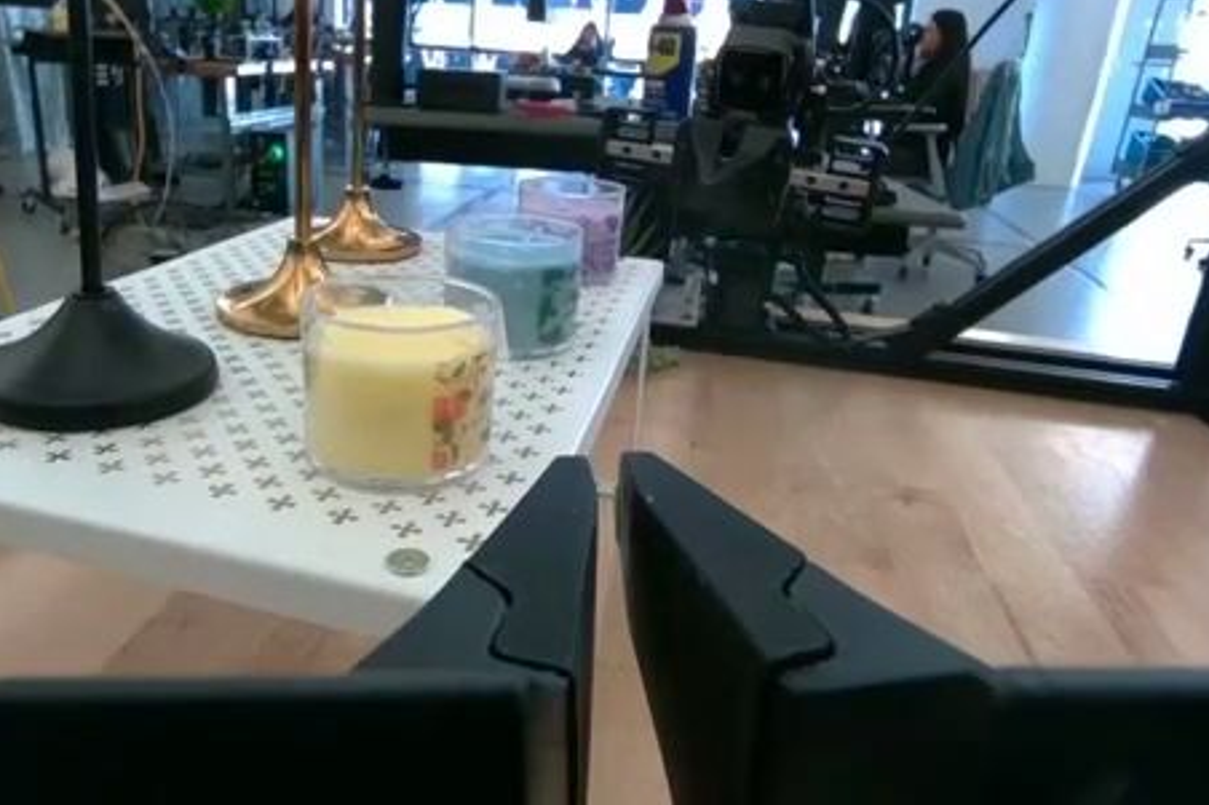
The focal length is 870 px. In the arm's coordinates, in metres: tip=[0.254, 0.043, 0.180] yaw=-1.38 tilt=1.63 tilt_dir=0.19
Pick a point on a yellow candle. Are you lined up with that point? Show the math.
Yellow candle: pixel (397, 359)
Where the gripper would land if lowered straight down: below the picture
Offset right in the picture: about -0.037 m
Offset up in the picture: about 0.096 m
Picture right, in the arm's axes = (cos(yaw), sin(yaw)) = (cos(-1.38), sin(-1.38)) = (0.190, -0.982)
Picture up, in the arm's axes = (-sin(yaw), cos(yaw)) = (0.982, 0.190)
Move = offset right * picture right + offset up * picture up = -0.037 * (0.190, -0.982) + 0.096 * (0.982, 0.190) = (0.087, 0.055) m
Goal = tip + move = (0.254, 0.043) + (0.087, 0.055) = (0.341, 0.098) m
Length of the move = sqrt(0.087^2 + 0.055^2) = 0.103 m
Lined up (within 0.02 m)? 0.103 >= 0.02, so no
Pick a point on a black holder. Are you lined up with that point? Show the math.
Black holder: pixel (100, 373)
Where the gripper would land if lowered straight down: below the picture
Offset right in the picture: about -0.123 m
Offset up in the picture: about 0.127 m
Picture right, in the arm's axes = (cos(yaw), sin(yaw)) = (cos(-1.38), sin(-1.38)) = (0.190, -0.982)
Picture up, in the arm's axes = (-sin(yaw), cos(yaw)) = (0.982, 0.190)
Move = offset right * picture right + offset up * picture up = -0.123 * (0.190, -0.982) + 0.127 * (0.982, 0.190) = (0.101, 0.145) m
Goal = tip + move = (0.254, 0.043) + (0.101, 0.145) = (0.355, 0.188) m
Length of the move = sqrt(0.101^2 + 0.145^2) = 0.177 m
Lined up (within 0.02 m)? 0.177 >= 0.02, so no
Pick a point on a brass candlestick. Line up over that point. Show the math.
Brass candlestick: pixel (357, 239)
Where the gripper would land if lowered straight down: below the picture
Offset right in the picture: about -0.087 m
Offset up in the picture: about 0.320 m
Picture right, in the arm's axes = (cos(yaw), sin(yaw)) = (cos(-1.38), sin(-1.38)) = (0.190, -0.982)
Picture up, in the arm's axes = (-sin(yaw), cos(yaw)) = (0.982, 0.190)
Move = offset right * picture right + offset up * picture up = -0.087 * (0.190, -0.982) + 0.320 * (0.982, 0.190) = (0.298, 0.146) m
Goal = tip + move = (0.254, 0.043) + (0.298, 0.146) = (0.552, 0.189) m
Length of the move = sqrt(0.298^2 + 0.146^2) = 0.332 m
Lined up already (within 0.02 m)? 0.332 >= 0.02, so no
